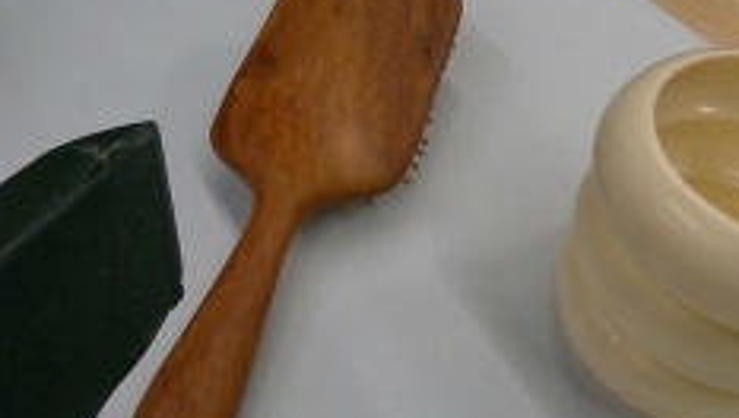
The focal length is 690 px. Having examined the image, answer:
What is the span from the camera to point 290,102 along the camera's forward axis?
0.28m

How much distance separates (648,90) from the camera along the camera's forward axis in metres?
0.20

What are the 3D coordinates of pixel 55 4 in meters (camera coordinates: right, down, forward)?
(-0.165, -0.109, 0.384)

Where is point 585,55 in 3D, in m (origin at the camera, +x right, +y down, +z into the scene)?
(0.118, -0.084, 0.361)

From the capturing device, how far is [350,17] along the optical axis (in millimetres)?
298

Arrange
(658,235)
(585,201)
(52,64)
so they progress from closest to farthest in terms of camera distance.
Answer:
(658,235) → (585,201) → (52,64)

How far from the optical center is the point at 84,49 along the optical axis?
36.1 cm

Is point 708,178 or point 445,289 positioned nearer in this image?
point 708,178

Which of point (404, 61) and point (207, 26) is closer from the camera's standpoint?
point (404, 61)

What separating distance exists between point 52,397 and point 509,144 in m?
0.27

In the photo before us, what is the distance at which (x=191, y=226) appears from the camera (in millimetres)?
292

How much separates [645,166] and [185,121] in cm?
21.9

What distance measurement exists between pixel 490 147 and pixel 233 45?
5.69 inches

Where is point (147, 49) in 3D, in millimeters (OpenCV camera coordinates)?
(-111, -82, 362)

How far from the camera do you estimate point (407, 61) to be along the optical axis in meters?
0.29

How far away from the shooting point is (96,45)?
0.36 metres

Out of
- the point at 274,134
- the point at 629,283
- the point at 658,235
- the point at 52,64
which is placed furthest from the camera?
the point at 52,64

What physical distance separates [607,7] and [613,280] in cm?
24.1

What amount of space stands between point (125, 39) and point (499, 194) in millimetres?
209

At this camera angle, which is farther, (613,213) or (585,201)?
(585,201)

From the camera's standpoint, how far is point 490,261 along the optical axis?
280mm

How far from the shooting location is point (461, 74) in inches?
13.80

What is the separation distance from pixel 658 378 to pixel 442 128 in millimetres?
157
